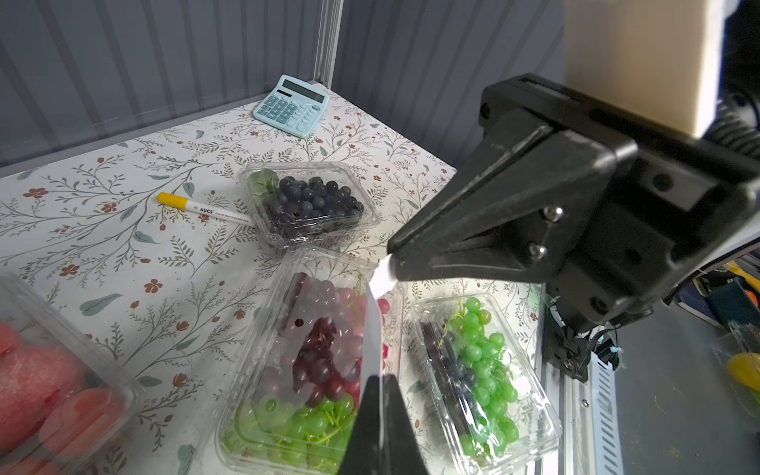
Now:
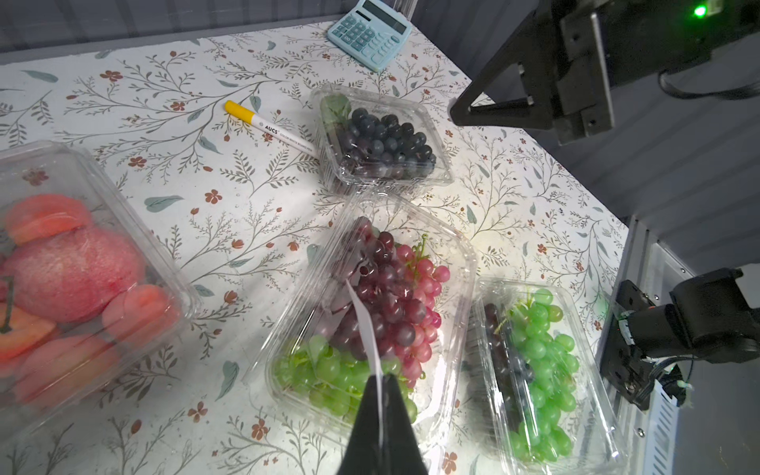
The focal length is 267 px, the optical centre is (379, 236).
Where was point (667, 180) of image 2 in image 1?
hidden
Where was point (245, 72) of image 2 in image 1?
[175, 162]
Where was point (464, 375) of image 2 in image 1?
[420, 394]
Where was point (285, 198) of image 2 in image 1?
[227, 270]
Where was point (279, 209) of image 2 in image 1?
[222, 282]
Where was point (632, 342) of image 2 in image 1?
[563, 324]
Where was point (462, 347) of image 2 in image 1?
[413, 369]
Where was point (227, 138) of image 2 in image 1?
[163, 227]
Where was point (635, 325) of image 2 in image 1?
[561, 308]
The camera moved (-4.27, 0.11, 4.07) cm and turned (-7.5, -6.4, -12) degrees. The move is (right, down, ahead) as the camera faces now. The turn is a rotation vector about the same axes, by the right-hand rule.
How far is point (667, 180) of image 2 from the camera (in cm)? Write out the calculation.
Same point in image 1: hidden, so can't triangulate
Depth by eye ≈ 52.1 cm
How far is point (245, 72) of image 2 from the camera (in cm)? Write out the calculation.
Same point in image 1: (175, 162)
Lens distortion: small, but non-square pixels can throw off triangulation
Depth by eye ≈ 39.3 cm
